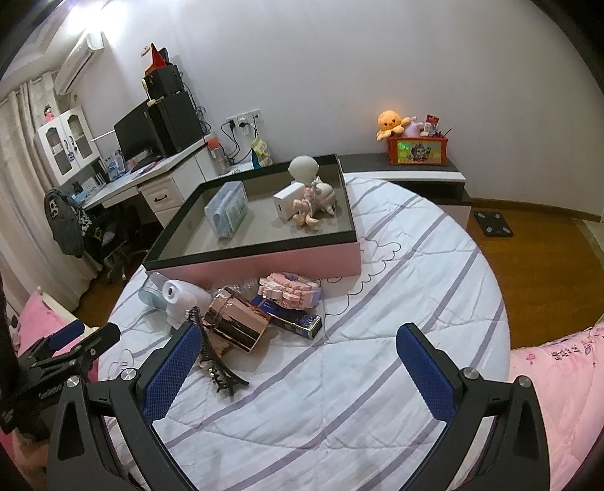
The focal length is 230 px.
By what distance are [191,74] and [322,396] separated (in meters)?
1.697

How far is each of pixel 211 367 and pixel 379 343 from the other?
147 mm

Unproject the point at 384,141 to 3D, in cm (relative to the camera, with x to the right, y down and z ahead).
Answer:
(50.6, -68.5, 117.1)

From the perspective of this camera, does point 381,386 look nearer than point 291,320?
Yes

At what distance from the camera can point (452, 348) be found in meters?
0.156

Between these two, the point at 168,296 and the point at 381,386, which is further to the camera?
the point at 168,296

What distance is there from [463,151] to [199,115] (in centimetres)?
170.1

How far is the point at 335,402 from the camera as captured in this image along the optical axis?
0.154 metres

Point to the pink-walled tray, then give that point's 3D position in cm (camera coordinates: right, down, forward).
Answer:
[264,261], at (-3.3, 0.2, 23.8)

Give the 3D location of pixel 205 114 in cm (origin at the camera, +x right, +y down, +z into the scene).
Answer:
(-60.6, -94.9, 123.1)

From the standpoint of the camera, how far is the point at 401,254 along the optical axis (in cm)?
24.6

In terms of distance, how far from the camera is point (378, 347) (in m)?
0.179

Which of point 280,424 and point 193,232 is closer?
point 280,424

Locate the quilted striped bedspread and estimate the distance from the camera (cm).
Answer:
(340, 397), 15.7 cm

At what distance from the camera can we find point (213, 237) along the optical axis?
36.2 cm

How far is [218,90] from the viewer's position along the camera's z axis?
43.50 inches

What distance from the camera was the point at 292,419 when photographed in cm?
15.1

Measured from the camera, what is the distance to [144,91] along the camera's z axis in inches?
43.27

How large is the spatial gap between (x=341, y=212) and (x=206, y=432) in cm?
31.6
